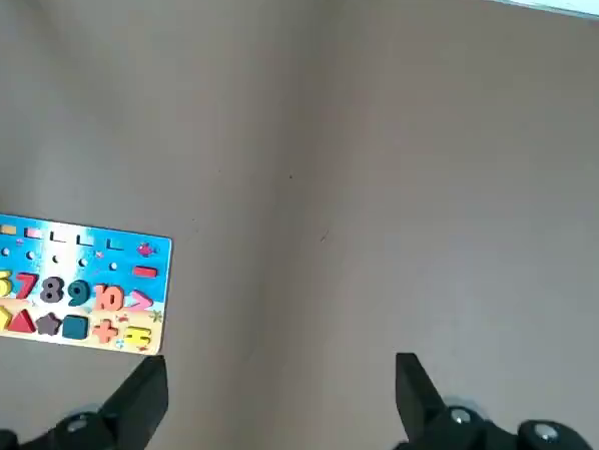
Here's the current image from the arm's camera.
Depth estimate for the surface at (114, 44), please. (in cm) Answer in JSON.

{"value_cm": 55.6}

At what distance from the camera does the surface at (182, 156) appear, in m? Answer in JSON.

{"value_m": 0.567}

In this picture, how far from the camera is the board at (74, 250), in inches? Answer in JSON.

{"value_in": 22.5}

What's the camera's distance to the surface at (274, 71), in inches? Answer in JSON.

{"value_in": 22.0}

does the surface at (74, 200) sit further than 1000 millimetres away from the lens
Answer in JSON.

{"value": false}

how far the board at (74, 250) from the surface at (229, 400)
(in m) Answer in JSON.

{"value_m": 0.323}

